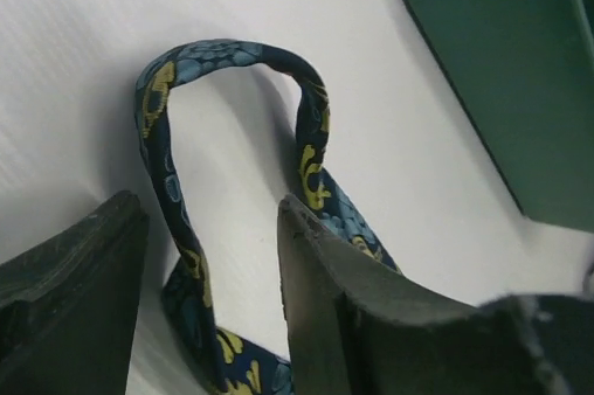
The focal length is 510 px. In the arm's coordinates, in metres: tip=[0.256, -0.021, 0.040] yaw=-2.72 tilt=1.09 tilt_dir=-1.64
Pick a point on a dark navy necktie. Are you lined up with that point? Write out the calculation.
Dark navy necktie: pixel (248, 375)
Going straight down, the gripper lands at: (190, 201)
Gap right in the picture ≈ 0.042 m
Gap up in the picture ≈ -0.073 m
Picture right, in the arm's axes = (cos(yaw), sin(yaw)) = (cos(-2.72), sin(-2.72)) = (-0.912, -0.409)
Picture up, in the arm's axes = (-sin(yaw), cos(yaw)) = (0.409, -0.912)
Move = gap right × picture right + gap up × picture up = 0.042 × (-0.912, -0.409) + (-0.073) × (0.409, -0.912) = (-0.068, 0.049) m
New position = tip + move = (0.256, -0.021) + (-0.068, 0.049) = (0.188, 0.028) m
Distance to move = √((-0.068)² + 0.049²) = 0.084 m
Lined up (within 0.02 m)? 0.084 ≥ 0.02, so no
